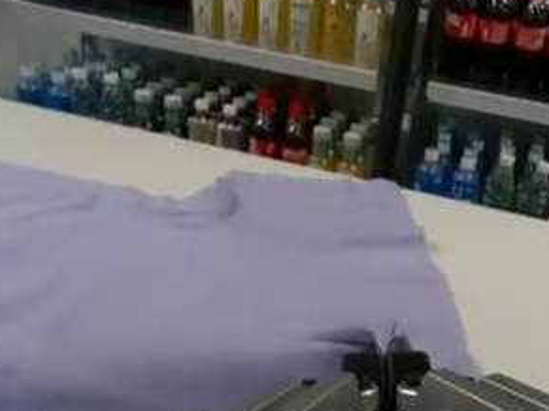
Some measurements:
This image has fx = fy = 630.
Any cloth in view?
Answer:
Yes
